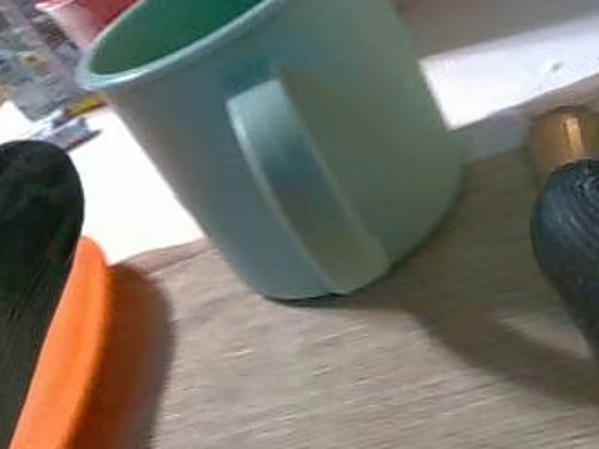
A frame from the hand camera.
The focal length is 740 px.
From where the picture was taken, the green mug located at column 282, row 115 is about 14.4 cm away.
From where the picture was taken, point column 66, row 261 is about 9.6 cm away.
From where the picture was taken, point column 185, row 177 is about 18.3 cm away.
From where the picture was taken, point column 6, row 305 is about 7.7 cm away.
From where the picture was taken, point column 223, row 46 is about 15.1 cm away.
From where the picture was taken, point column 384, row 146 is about 17.8 cm away.
